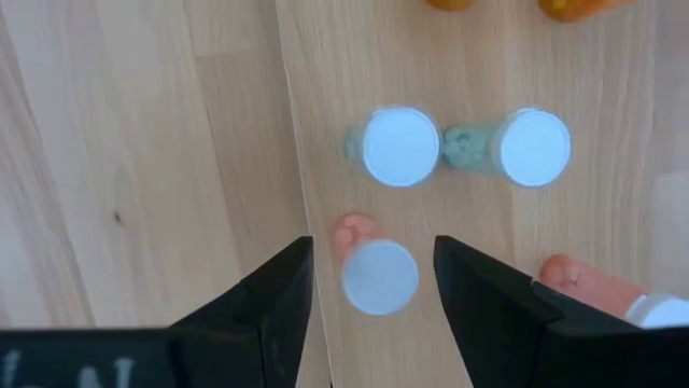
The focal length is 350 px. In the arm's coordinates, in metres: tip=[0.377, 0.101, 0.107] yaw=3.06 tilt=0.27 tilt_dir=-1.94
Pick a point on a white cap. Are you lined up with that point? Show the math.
White cap: pixel (379, 271)
Spot straight below the gripper: (373, 248)
Offset right in the image ~ 0.002 m
Offset up in the image ~ -0.008 m
Image right, in the arm's axes = (cos(yaw), sin(yaw)) = (cos(3.06), sin(3.06)) = (-0.997, 0.082)
Image up, in the arm's axes = (-sin(yaw), cos(yaw)) = (-0.082, -0.997)
Move = offset right * image right + offset up * image up = 0.002 * (-0.997, 0.082) + (-0.008) * (-0.082, -0.997) = (-0.001, 0.008) m
Goal = tip + move = (0.377, 0.101) + (-0.001, 0.008) = (0.376, 0.109) m
Distance to move = sqrt((-0.001)**2 + 0.008**2) = 0.008 m
Lined up (within 0.02 m)? 0.008 < 0.02, so yes
